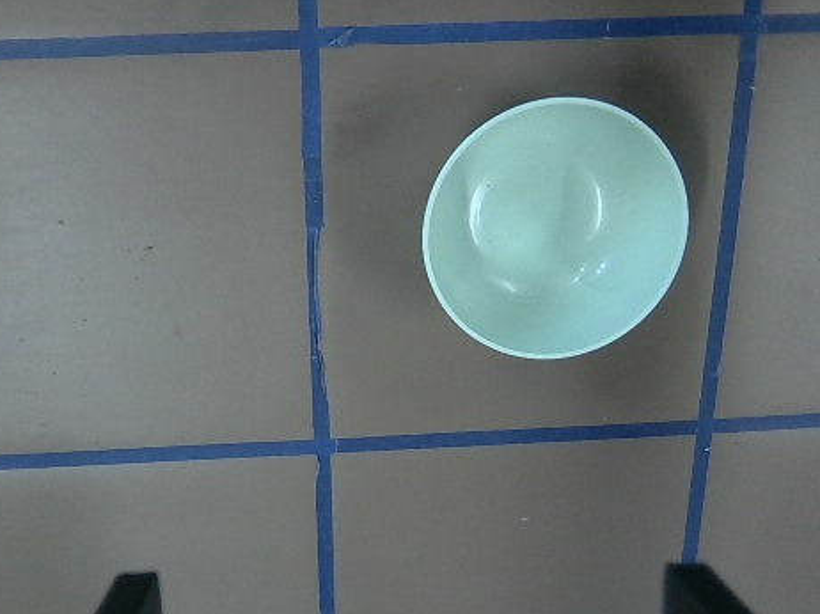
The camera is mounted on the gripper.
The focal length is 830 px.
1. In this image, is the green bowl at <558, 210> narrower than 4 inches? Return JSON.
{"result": false}
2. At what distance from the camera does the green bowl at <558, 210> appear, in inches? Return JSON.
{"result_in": 18.3}
